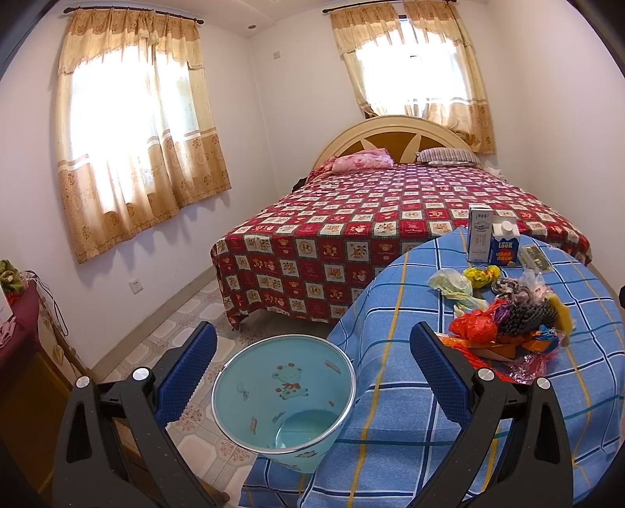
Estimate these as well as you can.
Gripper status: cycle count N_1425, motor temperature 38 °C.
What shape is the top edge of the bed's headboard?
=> A curved arch
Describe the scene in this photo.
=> This is a bright bedroom with white walls, a patterned tile floor and a large bed under a red checked cover. Two windows have patterned gold and cream curtains. In the foreground, a light blue tub stands beside a surface draped in blue plaid cloth, which holds a pile of bags and small packages.
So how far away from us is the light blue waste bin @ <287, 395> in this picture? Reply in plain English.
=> The depth of the light blue waste bin @ <287, 395> is 45.7 cm.
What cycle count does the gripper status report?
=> The reported cycle count is N_1425.
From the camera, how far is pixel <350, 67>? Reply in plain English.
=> The distance between the lens and pixel <350, 67> is 206.5 cm.
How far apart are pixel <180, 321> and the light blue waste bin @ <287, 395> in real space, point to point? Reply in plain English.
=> A string stretched from pixel <180, 321> to the light blue waste bin @ <287, 395> would measure 142.3 cm.
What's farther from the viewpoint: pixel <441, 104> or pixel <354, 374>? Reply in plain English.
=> From the camera's viewpoint, the farther of pixel <441, 104> and pixel <354, 374> is pixel <441, 104>.
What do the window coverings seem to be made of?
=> They seem to be made of thin fabric.
